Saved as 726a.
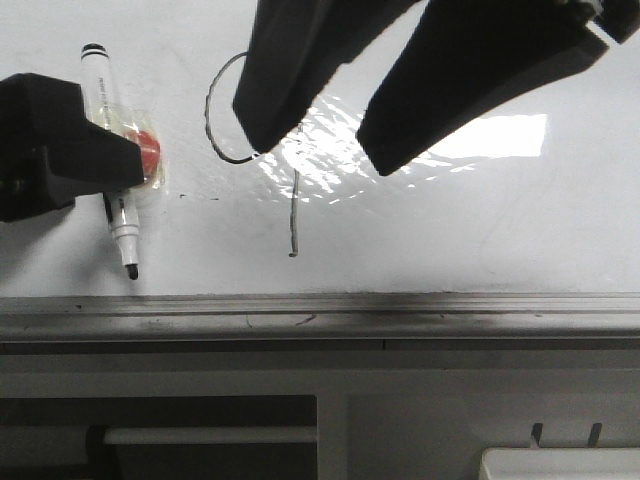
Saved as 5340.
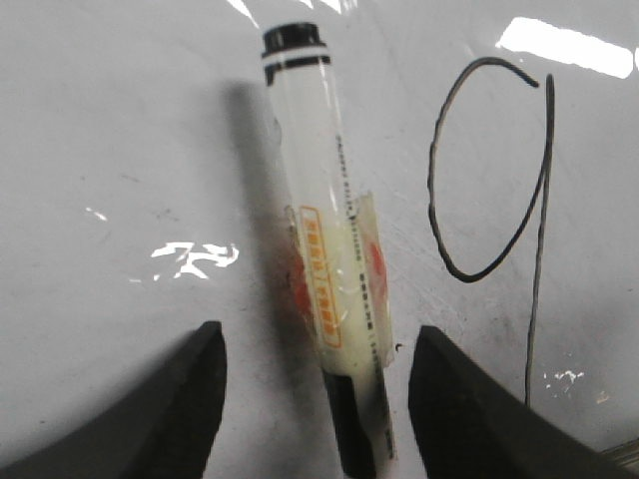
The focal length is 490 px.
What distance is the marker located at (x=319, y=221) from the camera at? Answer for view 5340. The distance between the lens and the marker located at (x=319, y=221) is 0.111 metres.
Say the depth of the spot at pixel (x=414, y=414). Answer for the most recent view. Looking through the camera, the spot at pixel (x=414, y=414) is about 0.110 metres away.
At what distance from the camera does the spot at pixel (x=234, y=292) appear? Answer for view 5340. Seen from the camera, the spot at pixel (x=234, y=292) lies at a depth of 0.129 metres.
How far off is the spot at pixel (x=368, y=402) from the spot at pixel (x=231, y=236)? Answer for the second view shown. The spot at pixel (x=231, y=236) and the spot at pixel (x=368, y=402) are 0.054 metres apart.
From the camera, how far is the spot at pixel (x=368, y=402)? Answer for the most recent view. Looking through the camera, the spot at pixel (x=368, y=402) is about 0.120 metres away.
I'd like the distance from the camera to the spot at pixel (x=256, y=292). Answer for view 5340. The camera's distance to the spot at pixel (x=256, y=292) comes out to 0.131 metres.
